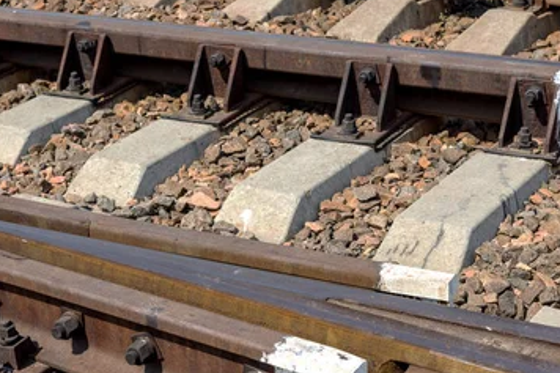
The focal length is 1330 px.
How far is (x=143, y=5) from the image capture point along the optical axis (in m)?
8.91

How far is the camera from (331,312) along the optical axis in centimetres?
404

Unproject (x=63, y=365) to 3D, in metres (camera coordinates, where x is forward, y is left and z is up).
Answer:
(4.37, 0.72, -0.60)

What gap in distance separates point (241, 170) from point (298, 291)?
197 cm

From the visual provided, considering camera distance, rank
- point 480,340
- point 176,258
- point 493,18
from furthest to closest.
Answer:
point 493,18 → point 176,258 → point 480,340

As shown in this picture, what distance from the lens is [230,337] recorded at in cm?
392

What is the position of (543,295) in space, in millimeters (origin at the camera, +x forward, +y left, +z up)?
(4743, -936, -386)

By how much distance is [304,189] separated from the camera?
559 centimetres

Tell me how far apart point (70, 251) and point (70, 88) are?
105 inches

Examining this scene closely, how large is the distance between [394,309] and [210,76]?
3020 mm

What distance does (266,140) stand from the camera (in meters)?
6.51

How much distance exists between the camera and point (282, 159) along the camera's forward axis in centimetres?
600

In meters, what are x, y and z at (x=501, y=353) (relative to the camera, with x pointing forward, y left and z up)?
(3.70, -0.61, -0.46)

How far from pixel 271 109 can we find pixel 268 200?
134cm

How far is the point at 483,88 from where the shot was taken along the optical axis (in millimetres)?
6132

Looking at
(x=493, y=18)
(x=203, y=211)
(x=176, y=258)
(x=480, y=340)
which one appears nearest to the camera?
(x=480, y=340)

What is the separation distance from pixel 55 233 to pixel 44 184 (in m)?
1.32

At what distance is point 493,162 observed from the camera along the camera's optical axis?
5.79 metres

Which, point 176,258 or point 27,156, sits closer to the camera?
point 176,258

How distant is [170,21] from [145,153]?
2608mm

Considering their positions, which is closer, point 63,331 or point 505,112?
point 63,331

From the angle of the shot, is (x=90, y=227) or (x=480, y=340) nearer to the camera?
(x=480, y=340)

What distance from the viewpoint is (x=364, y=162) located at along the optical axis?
6003 mm
